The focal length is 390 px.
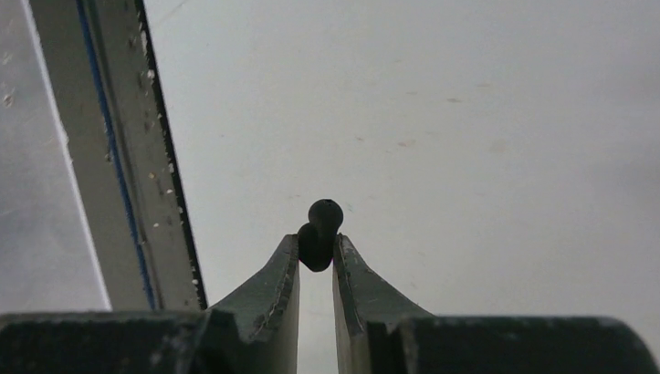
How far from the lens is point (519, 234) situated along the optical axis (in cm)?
24.0

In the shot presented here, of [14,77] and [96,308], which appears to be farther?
[96,308]

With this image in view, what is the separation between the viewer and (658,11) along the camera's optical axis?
194 mm

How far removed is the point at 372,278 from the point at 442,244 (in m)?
0.172

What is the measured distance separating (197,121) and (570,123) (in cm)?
25.1

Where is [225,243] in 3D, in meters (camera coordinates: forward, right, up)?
(0.325, -0.088, -0.047)

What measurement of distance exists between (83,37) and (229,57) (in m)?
0.141

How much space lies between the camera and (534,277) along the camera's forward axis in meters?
0.242

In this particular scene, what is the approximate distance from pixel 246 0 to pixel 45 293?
40.1cm

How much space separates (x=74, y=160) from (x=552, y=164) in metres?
0.390

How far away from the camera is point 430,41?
0.233m

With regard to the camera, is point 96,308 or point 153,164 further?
point 96,308

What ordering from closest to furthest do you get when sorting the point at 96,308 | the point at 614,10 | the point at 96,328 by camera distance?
the point at 96,328 → the point at 614,10 → the point at 96,308

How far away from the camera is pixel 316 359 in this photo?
1.045ft

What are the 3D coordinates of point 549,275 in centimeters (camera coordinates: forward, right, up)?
(23.9, 13.3, -5.3)

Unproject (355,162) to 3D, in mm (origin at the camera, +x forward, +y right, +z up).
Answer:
(267, 17, 16)

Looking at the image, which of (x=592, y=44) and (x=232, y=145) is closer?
(x=592, y=44)

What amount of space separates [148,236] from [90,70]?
0.492 ft

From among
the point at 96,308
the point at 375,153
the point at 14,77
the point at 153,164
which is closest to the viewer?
the point at 375,153

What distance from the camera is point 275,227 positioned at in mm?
303

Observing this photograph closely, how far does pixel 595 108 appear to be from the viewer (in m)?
0.211

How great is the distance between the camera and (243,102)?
287 mm

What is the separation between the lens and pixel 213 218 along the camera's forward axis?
0.323m
